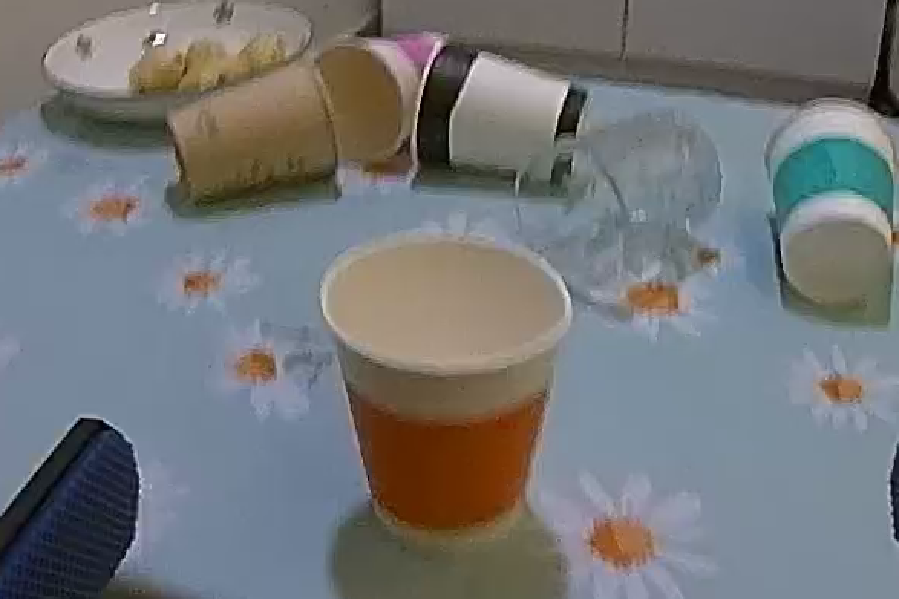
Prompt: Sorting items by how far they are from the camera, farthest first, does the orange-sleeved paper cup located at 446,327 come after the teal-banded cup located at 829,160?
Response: Yes.

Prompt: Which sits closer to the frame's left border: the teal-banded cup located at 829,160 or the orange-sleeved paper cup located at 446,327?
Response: The orange-sleeved paper cup.

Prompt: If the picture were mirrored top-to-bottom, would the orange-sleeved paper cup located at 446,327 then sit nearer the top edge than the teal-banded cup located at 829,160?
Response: Yes.

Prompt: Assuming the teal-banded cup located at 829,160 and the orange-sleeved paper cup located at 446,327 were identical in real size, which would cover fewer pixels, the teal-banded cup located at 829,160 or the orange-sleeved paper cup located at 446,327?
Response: The teal-banded cup.

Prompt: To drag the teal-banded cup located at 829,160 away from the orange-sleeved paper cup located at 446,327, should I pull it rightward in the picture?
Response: Yes.

